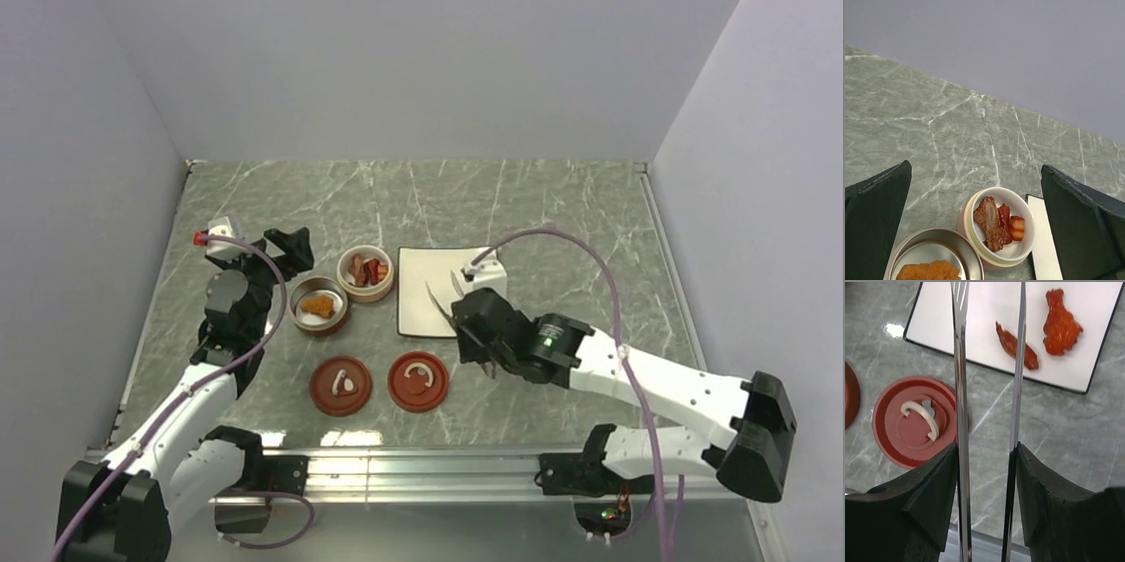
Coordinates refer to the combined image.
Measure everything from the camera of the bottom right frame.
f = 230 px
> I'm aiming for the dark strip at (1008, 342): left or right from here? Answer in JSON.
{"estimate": "right"}
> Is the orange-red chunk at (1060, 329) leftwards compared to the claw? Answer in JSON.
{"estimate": false}
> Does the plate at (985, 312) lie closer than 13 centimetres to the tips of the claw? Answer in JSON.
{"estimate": false}
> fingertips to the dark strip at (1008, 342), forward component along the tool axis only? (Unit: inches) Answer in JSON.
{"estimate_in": 5.6}
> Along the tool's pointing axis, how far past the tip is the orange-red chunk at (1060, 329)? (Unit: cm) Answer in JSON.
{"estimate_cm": 13.9}
